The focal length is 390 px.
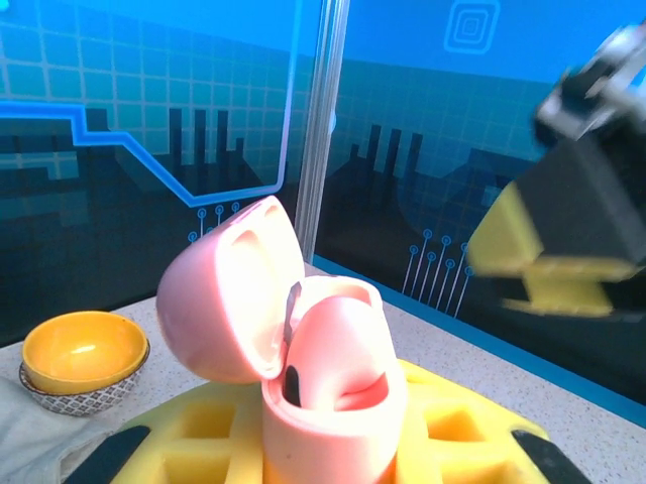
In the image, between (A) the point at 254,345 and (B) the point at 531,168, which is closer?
(A) the point at 254,345

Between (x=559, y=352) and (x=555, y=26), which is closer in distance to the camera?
(x=555, y=26)

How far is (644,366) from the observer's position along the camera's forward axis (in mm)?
555

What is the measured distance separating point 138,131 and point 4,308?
279mm

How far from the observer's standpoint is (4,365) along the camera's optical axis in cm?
45.9

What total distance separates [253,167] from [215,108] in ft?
0.445

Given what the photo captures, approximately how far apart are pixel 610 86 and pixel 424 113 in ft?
1.633

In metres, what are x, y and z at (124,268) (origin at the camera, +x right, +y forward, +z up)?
(-0.300, 0.591, -0.041)

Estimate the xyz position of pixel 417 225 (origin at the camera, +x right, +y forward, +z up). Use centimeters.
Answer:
(17.6, 73.3, 3.0)

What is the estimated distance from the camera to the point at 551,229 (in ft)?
0.514

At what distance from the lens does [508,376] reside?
22.49 inches

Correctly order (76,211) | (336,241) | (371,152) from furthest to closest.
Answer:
1. (336,241)
2. (371,152)
3. (76,211)

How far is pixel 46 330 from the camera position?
1.343 ft

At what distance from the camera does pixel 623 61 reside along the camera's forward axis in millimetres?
200

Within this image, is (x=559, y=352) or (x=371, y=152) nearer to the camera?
(x=559, y=352)

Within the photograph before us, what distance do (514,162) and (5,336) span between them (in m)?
0.749

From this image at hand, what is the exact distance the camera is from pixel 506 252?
16.9cm

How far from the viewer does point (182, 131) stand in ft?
1.943

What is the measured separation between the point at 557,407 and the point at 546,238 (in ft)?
1.588

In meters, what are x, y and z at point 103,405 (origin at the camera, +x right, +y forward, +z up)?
(-0.219, 0.387, -0.164)

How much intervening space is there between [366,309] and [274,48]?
702 mm

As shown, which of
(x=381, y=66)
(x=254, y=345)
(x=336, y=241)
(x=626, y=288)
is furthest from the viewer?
(x=336, y=241)

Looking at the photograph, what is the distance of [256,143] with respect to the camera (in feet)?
2.348
